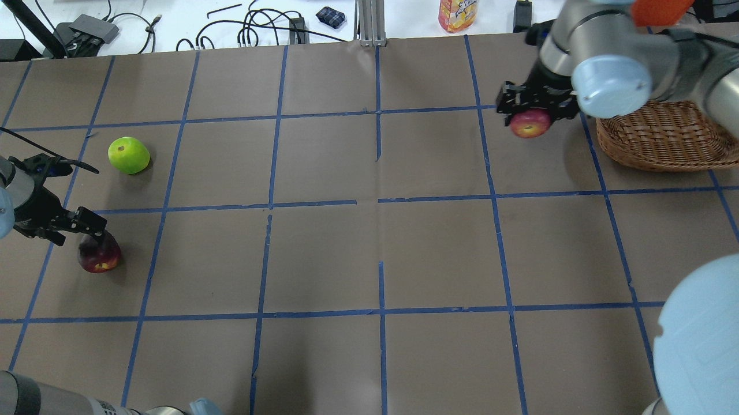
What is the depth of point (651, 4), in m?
1.035
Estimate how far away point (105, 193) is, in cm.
93.3
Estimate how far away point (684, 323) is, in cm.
23.7
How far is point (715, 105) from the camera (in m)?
0.446
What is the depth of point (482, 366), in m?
0.737
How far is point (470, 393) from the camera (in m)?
0.717
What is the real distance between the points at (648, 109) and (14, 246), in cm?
146.0
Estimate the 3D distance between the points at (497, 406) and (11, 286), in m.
1.002
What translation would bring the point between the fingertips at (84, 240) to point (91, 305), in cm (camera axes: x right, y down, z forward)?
0.9, 13.3, 0.9
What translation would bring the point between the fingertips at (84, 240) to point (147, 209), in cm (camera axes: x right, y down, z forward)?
7.9, -6.3, 9.0
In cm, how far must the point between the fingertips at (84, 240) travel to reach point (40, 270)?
14.9
